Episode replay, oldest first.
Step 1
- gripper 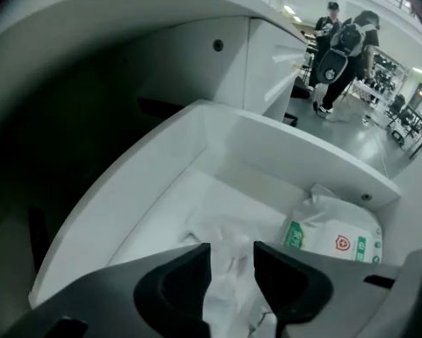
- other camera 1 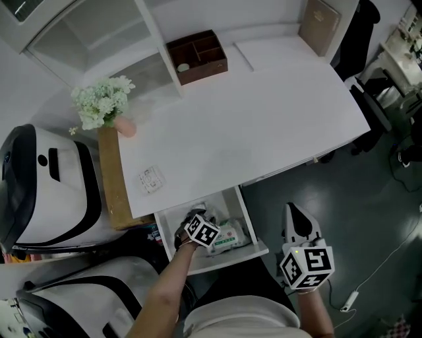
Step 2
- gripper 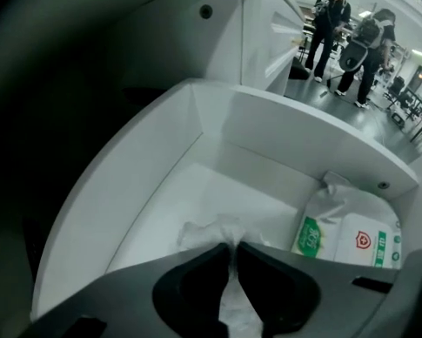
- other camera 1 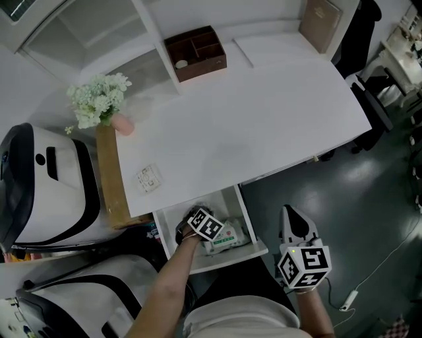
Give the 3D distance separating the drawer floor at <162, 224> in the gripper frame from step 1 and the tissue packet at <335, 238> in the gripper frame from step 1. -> 7.7 inches
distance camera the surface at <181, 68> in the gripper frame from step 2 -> 6.1 inches
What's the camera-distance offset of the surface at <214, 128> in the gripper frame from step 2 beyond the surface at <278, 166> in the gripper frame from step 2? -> 1.1 inches
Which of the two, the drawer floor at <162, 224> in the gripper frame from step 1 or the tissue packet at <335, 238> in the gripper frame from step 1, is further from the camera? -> the drawer floor
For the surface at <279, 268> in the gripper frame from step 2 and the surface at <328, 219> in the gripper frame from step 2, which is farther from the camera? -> the surface at <328, 219> in the gripper frame from step 2
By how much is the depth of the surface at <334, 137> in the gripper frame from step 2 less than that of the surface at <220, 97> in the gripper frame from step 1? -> 3.5 inches
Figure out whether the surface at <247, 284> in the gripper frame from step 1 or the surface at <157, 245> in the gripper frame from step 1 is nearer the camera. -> the surface at <247, 284> in the gripper frame from step 1
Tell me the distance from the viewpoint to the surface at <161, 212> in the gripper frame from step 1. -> 6.5 inches
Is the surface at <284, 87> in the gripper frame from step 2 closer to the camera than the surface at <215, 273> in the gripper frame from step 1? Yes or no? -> no
